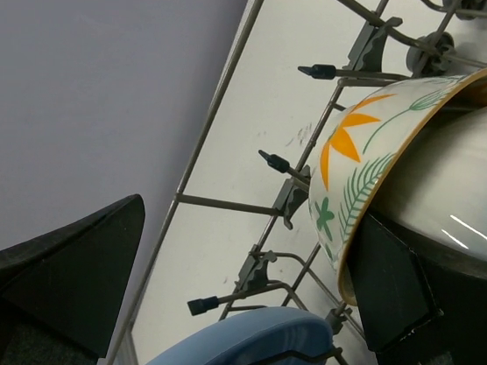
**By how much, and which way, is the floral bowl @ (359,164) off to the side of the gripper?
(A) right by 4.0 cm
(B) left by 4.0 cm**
(A) right by 4.0 cm

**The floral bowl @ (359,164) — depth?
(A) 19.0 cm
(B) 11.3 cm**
(B) 11.3 cm

